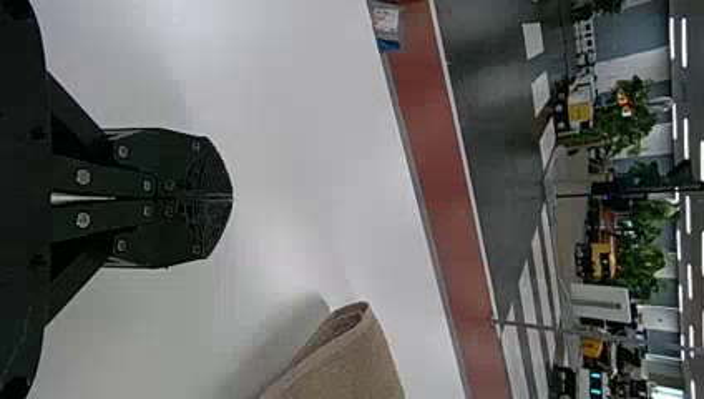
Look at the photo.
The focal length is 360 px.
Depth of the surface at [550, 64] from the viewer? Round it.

Its depth is about 7.9 m.

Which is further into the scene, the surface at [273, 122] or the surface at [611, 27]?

That would be the surface at [611, 27].

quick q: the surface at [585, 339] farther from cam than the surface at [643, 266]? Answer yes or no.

no

